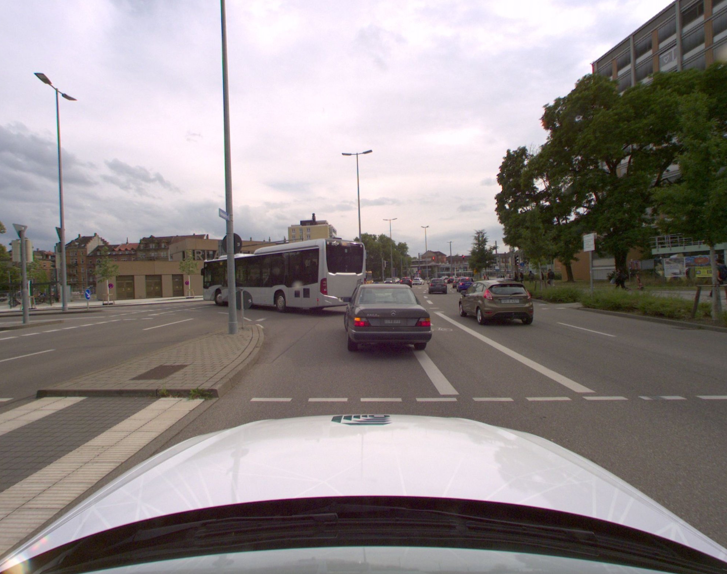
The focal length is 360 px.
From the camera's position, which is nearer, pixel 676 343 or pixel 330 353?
pixel 330 353

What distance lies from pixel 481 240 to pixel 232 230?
36508mm

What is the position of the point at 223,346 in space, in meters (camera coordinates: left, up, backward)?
(3.05, -1.26, -7.67)

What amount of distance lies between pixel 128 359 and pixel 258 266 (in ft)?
53.2

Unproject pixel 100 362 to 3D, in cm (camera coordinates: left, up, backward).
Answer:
(501, -140, -668)

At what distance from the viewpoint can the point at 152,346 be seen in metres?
8.27

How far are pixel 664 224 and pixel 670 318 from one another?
2929mm

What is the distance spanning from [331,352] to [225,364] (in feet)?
7.45

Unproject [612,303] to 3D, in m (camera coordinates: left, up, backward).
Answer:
(-9.90, -0.64, -14.49)

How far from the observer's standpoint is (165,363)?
20.0 feet

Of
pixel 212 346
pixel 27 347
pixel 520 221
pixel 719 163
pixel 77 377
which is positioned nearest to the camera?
pixel 77 377

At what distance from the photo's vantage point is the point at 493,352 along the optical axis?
732 cm

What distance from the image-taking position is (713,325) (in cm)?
982

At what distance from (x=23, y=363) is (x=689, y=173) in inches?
676

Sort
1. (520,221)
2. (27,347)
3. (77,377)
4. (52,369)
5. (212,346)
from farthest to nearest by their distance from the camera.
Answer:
(520,221)
(27,347)
(212,346)
(52,369)
(77,377)

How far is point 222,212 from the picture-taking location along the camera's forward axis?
8966 mm

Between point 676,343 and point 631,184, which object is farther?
point 631,184

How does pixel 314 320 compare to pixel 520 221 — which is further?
pixel 520 221

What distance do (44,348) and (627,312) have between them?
1832 centimetres

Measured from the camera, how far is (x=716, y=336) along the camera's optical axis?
865cm

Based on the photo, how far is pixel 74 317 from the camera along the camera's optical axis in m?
16.5

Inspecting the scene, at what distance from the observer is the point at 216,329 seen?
37.1 ft

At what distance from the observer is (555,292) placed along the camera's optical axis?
1999cm
